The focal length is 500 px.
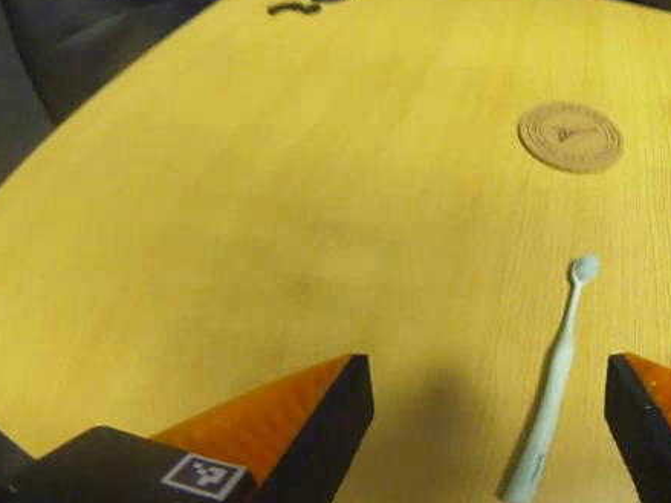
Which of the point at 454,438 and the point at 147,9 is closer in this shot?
the point at 454,438

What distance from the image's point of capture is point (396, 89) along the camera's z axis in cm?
42.2

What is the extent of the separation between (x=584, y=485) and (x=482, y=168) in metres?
0.260

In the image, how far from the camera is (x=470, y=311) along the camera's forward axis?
281 millimetres

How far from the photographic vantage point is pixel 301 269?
0.314m

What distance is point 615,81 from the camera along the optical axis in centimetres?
40.1

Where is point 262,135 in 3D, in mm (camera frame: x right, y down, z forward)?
(-65, -105, 399)

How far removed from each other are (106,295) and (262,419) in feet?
0.777

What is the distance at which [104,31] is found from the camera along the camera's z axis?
2.112ft

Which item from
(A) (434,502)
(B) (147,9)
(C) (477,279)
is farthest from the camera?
(B) (147,9)

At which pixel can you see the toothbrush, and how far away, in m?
(558, 369), 0.243 m

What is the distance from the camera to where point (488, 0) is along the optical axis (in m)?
0.529

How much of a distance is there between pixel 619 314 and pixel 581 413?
77 millimetres

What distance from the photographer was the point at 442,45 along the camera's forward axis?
466 millimetres

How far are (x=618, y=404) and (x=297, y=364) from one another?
18.2cm

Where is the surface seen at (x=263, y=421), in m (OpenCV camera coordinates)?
(-0.022, 0.051, 0.124)

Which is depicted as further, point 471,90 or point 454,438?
point 471,90

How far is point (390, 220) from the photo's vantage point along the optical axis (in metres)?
0.330

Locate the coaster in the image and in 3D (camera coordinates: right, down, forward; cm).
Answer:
(569, 136), at (19.1, -10.5, 35.8)
